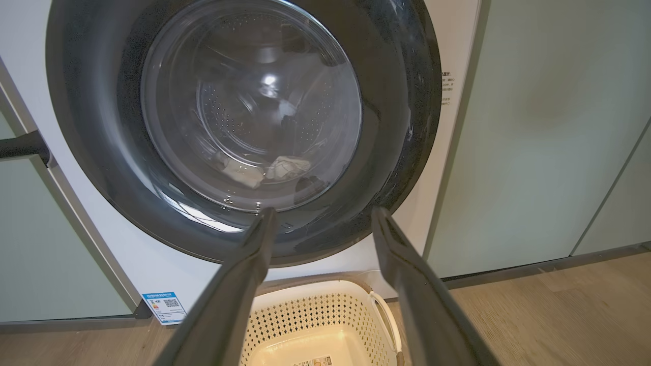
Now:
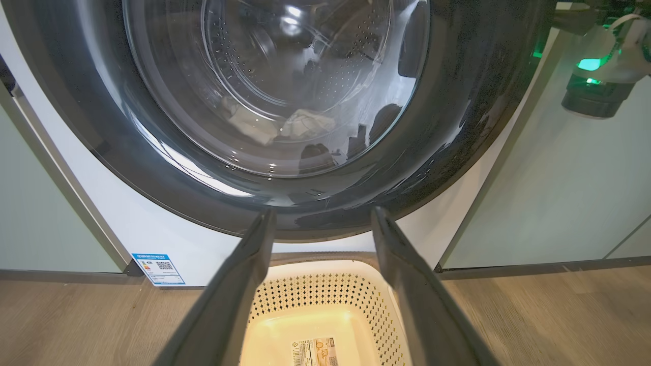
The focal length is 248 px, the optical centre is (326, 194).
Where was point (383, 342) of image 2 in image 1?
[375, 355]
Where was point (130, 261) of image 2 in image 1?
[140, 302]
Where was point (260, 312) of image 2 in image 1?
[261, 339]
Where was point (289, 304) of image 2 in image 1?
[287, 329]
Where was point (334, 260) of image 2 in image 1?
[322, 281]
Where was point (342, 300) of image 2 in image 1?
[335, 320]
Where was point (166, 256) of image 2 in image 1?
[172, 293]
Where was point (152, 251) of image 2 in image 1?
[160, 290]
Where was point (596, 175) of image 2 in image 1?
[532, 184]
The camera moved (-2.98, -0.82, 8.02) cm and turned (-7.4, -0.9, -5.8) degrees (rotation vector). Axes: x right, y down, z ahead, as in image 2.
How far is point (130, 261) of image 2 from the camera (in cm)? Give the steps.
In image 1: (140, 302)
Lens distortion: too large to triangulate
Depth ≈ 48.6 cm
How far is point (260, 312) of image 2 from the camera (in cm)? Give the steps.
In image 1: (261, 339)
Lens distortion: small
With the camera's turn undone = (261, 339) rotated by (7.4, 0.9, 5.8) degrees = (257, 292)
Disparity in y = 292 - 312 = -20 px
Pixels from centre = 292 - 194 = 98 px
Depth = (focal length * move down - pixels from centre * move ahead) / disparity = (248 * (-0.82) - 98 * 8.02) / (-20) = (-203.36 - 785.96) / (-20) = -989.32 / (-20) = 49.5 cm
